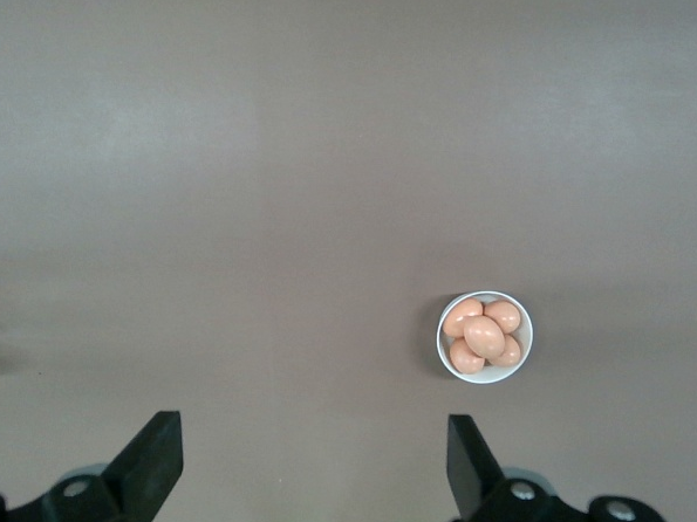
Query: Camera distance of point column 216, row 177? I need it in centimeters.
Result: 56.7 cm
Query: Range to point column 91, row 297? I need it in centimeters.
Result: 59.2 cm
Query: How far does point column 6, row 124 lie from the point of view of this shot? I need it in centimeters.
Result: 55.5 cm
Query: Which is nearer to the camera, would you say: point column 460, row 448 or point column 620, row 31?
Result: point column 460, row 448
